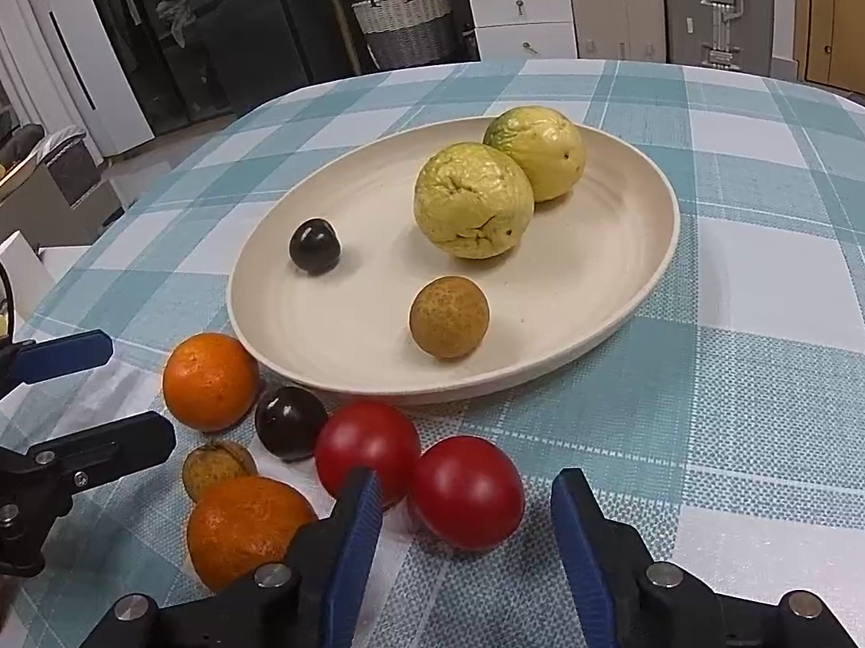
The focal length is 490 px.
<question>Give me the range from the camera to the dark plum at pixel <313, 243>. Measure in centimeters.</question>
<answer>21.3 centimeters</answer>
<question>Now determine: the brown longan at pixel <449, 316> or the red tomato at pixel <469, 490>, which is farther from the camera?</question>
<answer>The brown longan</answer>
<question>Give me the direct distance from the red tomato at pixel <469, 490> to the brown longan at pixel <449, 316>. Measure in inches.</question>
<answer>2.4 inches</answer>
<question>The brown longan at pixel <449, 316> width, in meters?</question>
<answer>0.027 meters</answer>
